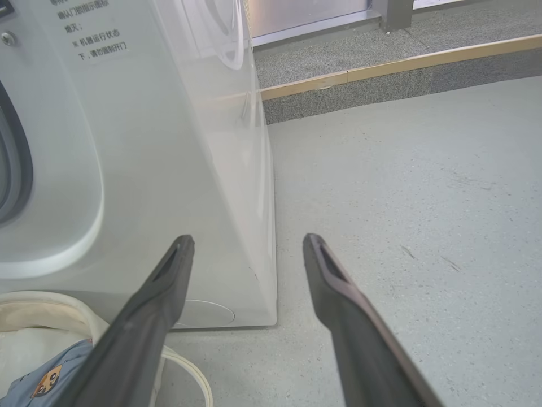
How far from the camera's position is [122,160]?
193 millimetres

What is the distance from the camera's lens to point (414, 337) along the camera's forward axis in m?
0.428

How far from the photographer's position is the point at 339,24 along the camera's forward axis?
37.53 inches

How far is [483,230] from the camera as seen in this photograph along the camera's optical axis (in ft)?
1.745

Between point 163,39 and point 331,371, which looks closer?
point 163,39

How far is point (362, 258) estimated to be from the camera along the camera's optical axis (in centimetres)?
53.2

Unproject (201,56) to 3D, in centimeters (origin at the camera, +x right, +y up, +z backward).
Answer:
(-5.1, 10.8, -19.9)

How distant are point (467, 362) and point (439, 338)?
4.2cm

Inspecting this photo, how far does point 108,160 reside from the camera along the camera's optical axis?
0.631 ft

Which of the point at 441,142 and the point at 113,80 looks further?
the point at 441,142

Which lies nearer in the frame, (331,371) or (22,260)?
(22,260)

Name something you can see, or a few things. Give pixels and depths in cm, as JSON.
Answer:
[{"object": "washing machine", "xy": [158, 142], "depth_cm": 18.2}]

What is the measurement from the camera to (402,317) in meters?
0.449

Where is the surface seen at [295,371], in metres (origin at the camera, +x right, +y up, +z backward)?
(0.036, -0.251, -0.415)

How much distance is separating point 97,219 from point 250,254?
0.157 meters

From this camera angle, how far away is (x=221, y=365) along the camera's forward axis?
43.1 centimetres

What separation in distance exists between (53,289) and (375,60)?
0.923m

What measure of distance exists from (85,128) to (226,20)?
0.215 m
